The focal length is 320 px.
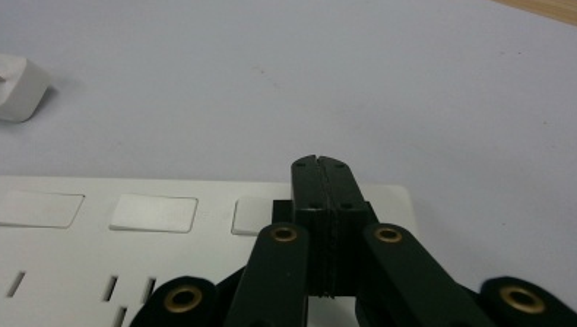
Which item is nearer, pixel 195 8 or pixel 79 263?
pixel 79 263

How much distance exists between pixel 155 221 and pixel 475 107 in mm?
171

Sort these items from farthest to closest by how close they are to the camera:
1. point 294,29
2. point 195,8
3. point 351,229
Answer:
point 195,8 → point 294,29 → point 351,229

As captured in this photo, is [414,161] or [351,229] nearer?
[351,229]

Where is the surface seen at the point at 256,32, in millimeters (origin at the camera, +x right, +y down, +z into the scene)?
(-23, -93, 226)

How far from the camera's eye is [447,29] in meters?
0.220

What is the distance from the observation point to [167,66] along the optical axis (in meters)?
0.207

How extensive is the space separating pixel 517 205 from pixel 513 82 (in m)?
0.088

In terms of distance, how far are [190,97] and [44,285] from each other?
11.9 cm

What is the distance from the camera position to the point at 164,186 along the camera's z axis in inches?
4.78

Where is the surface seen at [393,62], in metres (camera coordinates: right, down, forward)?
(0.067, -0.065, 0.201)

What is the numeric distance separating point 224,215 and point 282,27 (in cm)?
16.7

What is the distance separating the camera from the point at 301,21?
0.234 metres

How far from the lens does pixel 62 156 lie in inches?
6.43

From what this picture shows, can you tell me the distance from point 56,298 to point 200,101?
0.390ft

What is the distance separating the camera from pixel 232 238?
0.352 feet

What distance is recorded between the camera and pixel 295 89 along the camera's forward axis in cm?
18.8

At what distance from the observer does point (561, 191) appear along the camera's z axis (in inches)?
5.53

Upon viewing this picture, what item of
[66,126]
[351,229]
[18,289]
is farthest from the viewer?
[66,126]

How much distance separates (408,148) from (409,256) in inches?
4.18

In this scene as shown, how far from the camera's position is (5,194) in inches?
4.77

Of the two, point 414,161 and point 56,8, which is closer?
point 414,161

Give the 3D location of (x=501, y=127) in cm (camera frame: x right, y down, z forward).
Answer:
(11.2, -1.9, 16.5)
